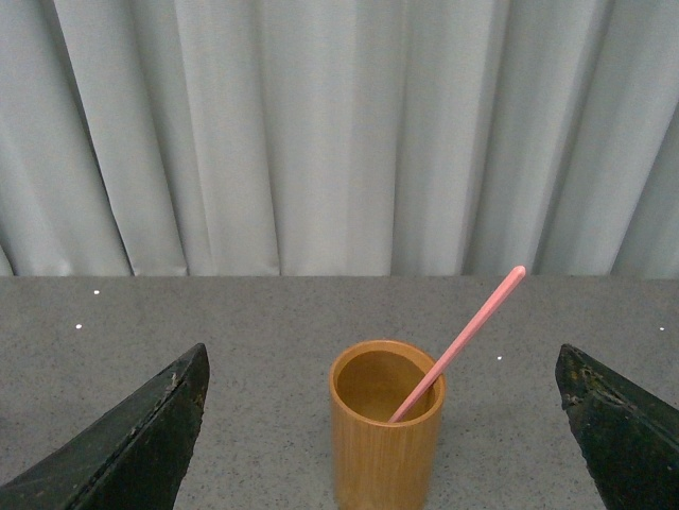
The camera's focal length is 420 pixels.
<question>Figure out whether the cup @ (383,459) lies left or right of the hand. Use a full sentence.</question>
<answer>Relative to my fingers, the cup @ (383,459) is on my right.</answer>
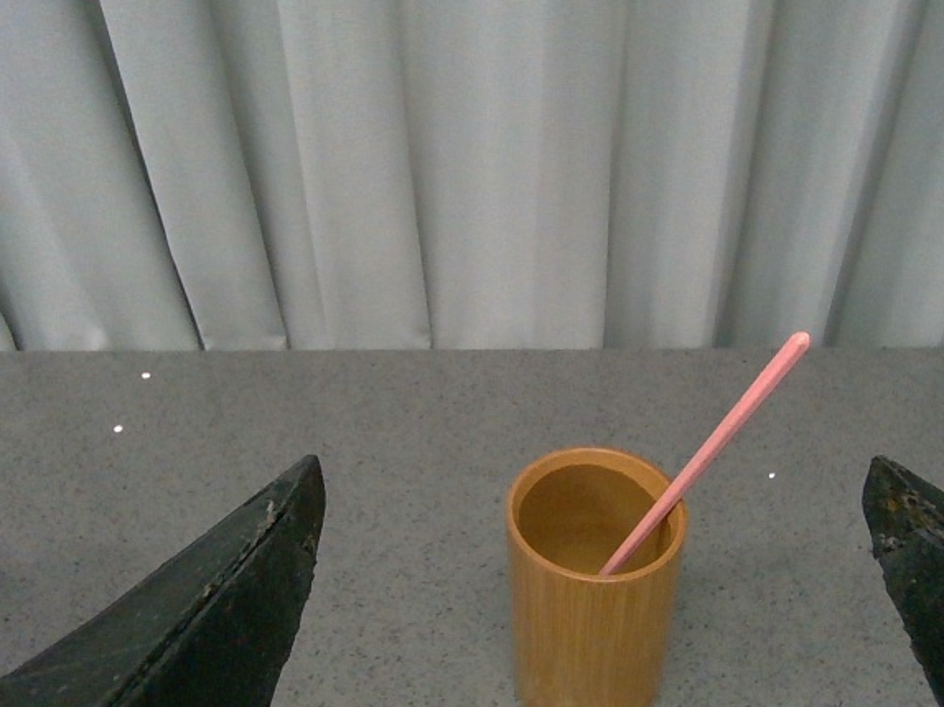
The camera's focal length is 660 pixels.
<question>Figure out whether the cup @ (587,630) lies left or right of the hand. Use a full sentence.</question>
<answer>Relative to my fingers, the cup @ (587,630) is on my right.</answer>
